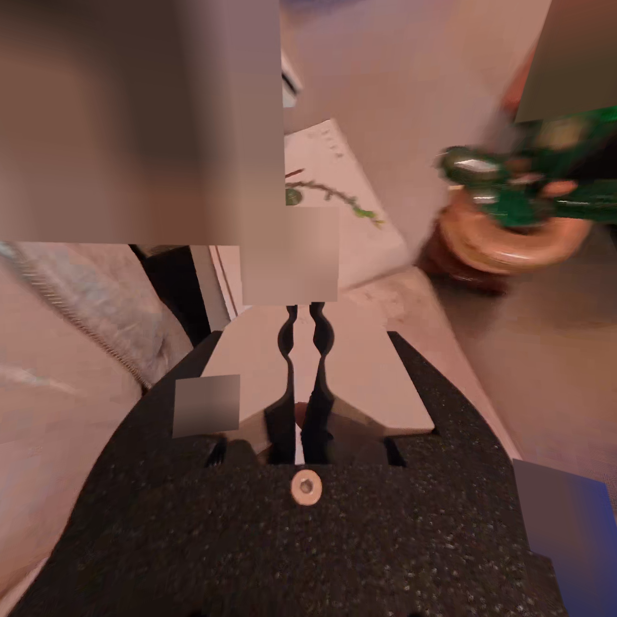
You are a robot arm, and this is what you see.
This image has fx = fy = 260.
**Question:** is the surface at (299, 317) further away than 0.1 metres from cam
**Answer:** Yes.

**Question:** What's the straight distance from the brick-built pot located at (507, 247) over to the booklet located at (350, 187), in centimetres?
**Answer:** 16.1 centimetres.

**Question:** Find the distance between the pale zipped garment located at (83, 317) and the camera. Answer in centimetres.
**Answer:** 18.4 centimetres.

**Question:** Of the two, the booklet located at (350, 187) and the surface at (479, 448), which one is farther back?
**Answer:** The booklet located at (350, 187).

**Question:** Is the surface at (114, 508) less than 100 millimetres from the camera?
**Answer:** Yes.

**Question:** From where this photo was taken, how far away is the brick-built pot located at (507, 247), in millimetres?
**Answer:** 167 millimetres.

